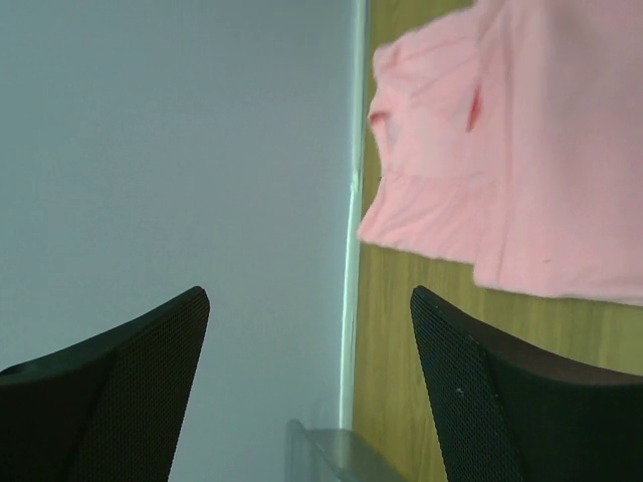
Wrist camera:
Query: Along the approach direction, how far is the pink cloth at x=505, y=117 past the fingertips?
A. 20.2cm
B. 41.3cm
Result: A. 20.2cm
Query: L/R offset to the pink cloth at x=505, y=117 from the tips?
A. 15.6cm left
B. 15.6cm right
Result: B. 15.6cm right
